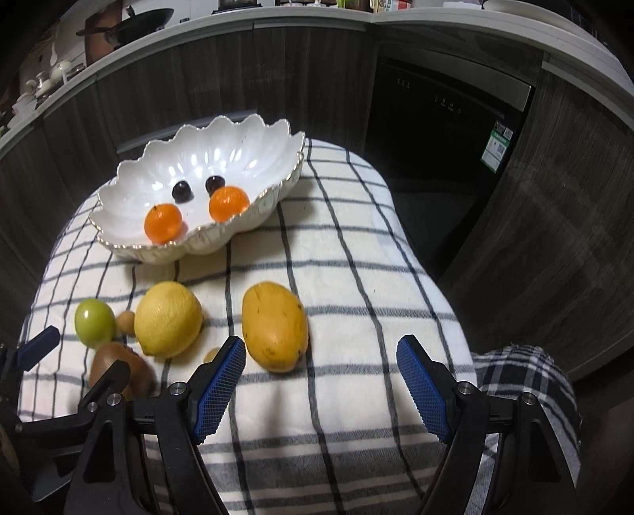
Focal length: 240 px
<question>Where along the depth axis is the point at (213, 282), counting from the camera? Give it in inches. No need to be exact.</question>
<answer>About 9 in.</answer>
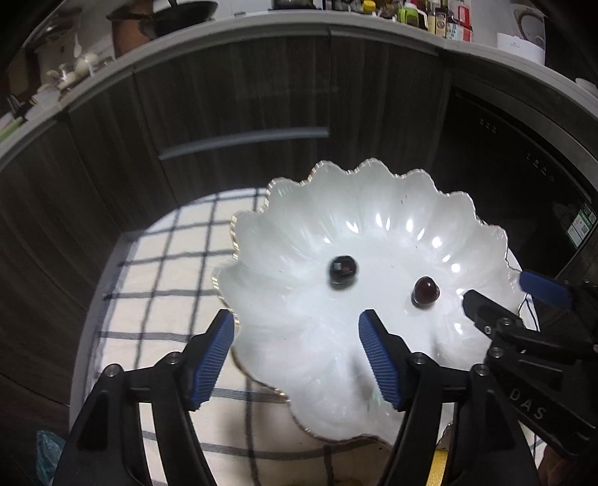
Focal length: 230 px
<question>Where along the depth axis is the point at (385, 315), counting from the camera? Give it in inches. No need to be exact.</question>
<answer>About 8 in.</answer>
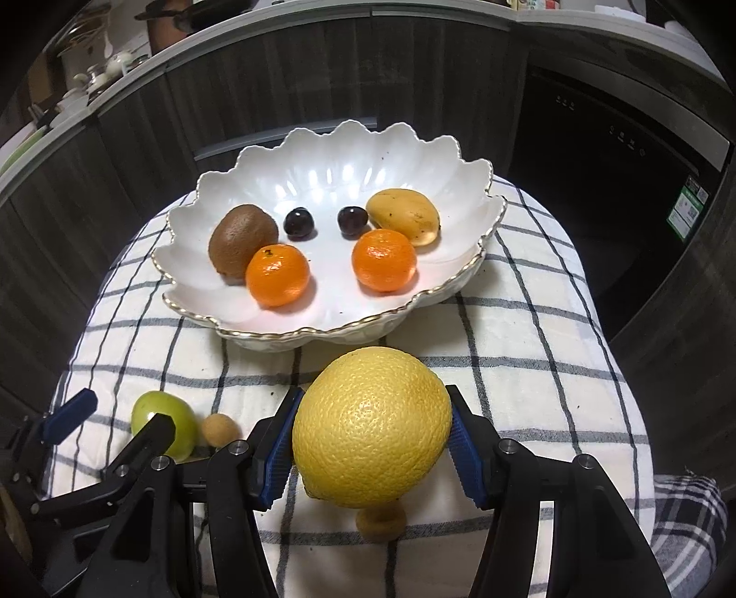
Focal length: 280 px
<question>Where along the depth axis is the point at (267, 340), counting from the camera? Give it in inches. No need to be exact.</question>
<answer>About 5 in.</answer>
